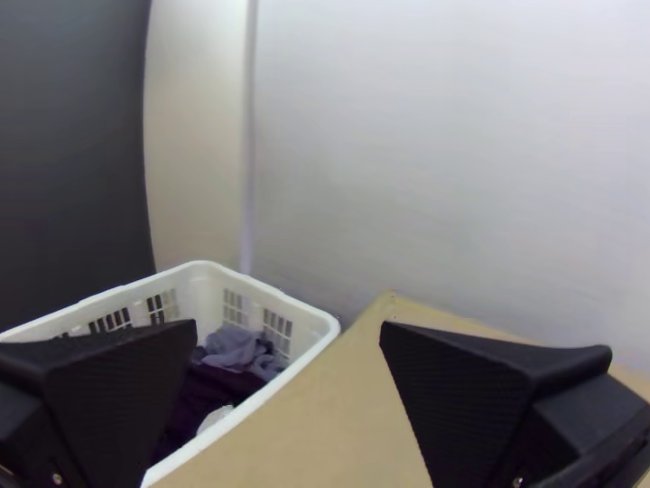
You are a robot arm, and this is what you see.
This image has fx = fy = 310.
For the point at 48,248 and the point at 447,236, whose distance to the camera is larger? the point at 48,248
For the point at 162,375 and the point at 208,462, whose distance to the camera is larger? the point at 208,462
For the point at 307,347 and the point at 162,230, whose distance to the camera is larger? the point at 162,230
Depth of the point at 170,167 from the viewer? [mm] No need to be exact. 925 mm
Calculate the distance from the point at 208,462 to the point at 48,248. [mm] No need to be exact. 970 mm
